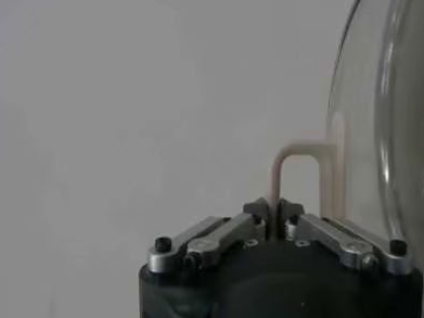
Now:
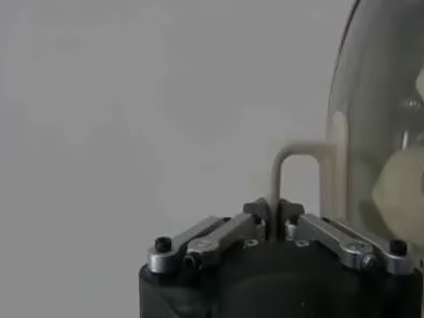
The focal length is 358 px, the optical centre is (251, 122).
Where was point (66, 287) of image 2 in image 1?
[105, 244]
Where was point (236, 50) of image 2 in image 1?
[271, 17]
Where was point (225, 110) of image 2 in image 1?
[260, 74]
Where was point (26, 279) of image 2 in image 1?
[67, 236]
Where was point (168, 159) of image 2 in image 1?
[205, 120]
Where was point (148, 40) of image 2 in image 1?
[185, 7]
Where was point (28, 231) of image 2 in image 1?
[70, 190]
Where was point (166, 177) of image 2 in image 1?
[203, 138]
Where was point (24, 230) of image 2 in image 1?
[66, 189]
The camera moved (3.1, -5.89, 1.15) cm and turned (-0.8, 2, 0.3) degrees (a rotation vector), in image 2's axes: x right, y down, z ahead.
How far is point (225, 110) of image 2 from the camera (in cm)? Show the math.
In image 1: (260, 74)
Lens distortion: small
Corrected for the turn = (260, 74) rotated by (0.8, -2, -0.3) degrees = (247, 69)
Shift in y = 69 - 110 = -41 px
Pixels from centre = 69 - 122 = -53 px
Depth = (focal length * move down - pixels from centre * move ahead) / shift = (358 * (-5.89) - (-53) * 1.15) / (-41) = (-2108.62 - (-60.95)) / (-41) = -2047.67 / (-41) = 49.9 cm
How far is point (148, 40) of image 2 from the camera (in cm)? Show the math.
In image 1: (185, 7)
Lens distortion: small
Corrected for the turn = (185, 7) rotated by (0.8, -2, -0.3) degrees = (171, 1)
Shift in y = 1 - 40 = -39 px
Pixels from centre = 1 - 122 = -121 px
Depth = (focal length * move down - pixels from centre * move ahead) / shift = (358 * (-5.89) - (-121) * 1.15) / (-39) = (-2108.62 - (-139.15)) / (-39) = -1969.47 / (-39) = 50.5 cm
